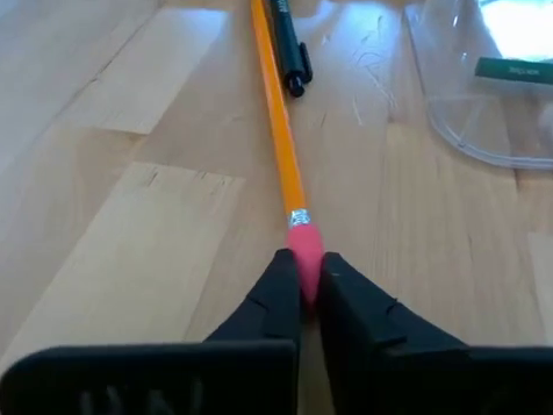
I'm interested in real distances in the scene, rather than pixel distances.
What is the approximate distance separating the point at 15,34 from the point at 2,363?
179 mm

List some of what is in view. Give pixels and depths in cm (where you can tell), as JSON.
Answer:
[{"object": "pencil", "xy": [277, 127]}, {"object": "pen", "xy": [288, 48], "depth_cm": 16.4}]

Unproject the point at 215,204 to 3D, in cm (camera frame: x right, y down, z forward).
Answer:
(-1.9, -0.1, 12.0)

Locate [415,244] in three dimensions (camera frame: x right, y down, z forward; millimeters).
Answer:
(40, 11, 108)

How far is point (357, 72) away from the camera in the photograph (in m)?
0.165

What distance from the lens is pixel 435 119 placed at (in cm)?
14.4

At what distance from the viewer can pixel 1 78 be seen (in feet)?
0.556

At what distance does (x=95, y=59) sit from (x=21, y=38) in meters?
0.053

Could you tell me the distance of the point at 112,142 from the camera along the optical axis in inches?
5.44

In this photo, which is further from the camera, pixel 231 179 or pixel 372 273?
pixel 231 179

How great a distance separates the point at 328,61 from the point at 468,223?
0.099m

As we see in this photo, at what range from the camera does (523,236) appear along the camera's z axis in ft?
0.360

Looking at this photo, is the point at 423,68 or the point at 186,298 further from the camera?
the point at 423,68

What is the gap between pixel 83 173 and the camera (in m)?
0.129

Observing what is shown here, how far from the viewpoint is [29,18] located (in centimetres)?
20.7

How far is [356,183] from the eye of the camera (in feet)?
0.414

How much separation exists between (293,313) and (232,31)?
16.2 centimetres
